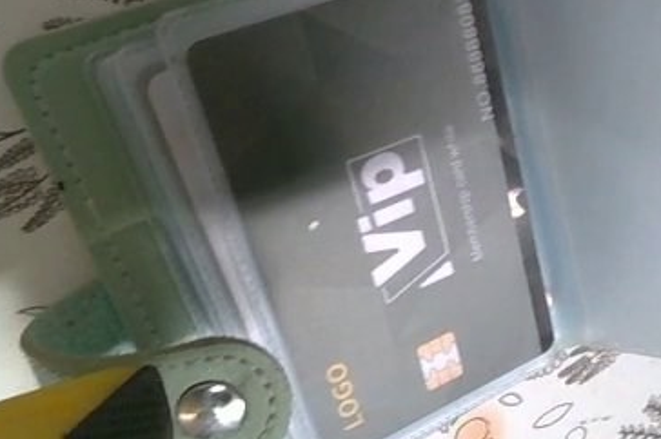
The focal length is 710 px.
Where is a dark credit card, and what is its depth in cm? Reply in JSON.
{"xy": [358, 118], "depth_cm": 12.7}
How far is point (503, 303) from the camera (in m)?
0.150
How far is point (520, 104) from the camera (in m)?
0.143
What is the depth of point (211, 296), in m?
0.122
